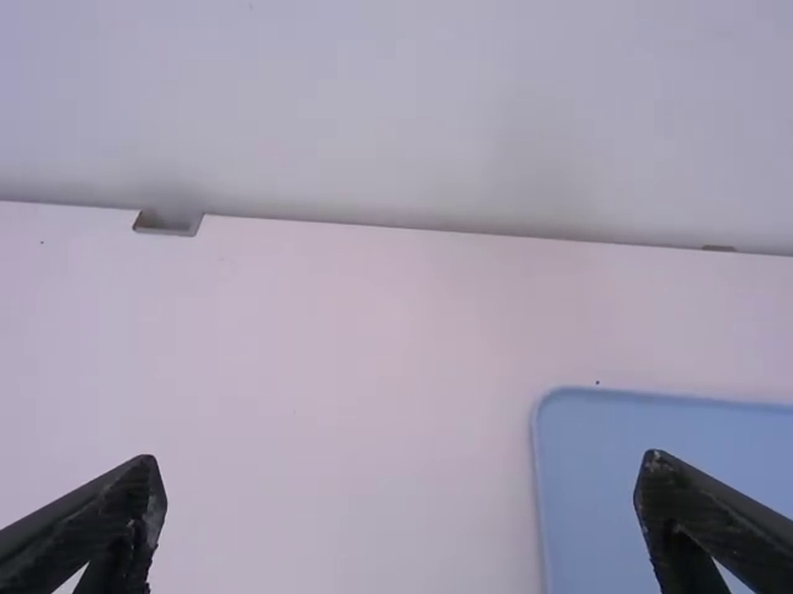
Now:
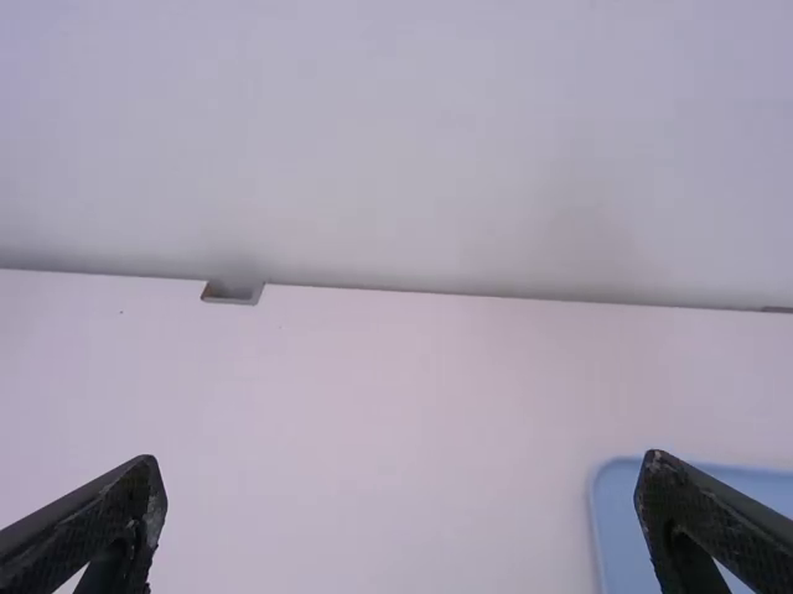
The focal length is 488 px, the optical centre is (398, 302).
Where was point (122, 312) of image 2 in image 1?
[41, 242]
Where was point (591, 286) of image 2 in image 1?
[541, 222]
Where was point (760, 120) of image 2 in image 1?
[715, 50]
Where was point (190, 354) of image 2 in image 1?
[121, 287]
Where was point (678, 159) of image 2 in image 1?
[633, 89]
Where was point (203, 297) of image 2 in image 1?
[135, 227]
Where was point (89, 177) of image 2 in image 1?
out of view
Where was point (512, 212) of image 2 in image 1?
[465, 141]
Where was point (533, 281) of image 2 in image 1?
[484, 216]
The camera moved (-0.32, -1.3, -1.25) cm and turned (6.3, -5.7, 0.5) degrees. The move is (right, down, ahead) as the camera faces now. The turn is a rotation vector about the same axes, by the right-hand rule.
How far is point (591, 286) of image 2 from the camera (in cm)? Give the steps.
Match in image 1: (541, 222)
Lens distortion: small
With the camera's turn undone = (541, 222) rotated by (-6.3, 5.7, -0.5) degrees = (593, 273)
Disparity in y = 273 − 286 = -13 px
Pixels from centre = 273 − 302 = -29 px
Depth = (focal length × move down − pixels from centre × move ahead) / disparity = (488 × (-1.3) − (-29) × (-1.25)) / (-13) = (-634.4 − 36.25) / (-13) = -670.65 / (-13) = 51.6 cm
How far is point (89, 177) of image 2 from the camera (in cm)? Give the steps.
Match in image 1: out of view, so can't triangulate
Estimated depth ≈ 48.3 cm
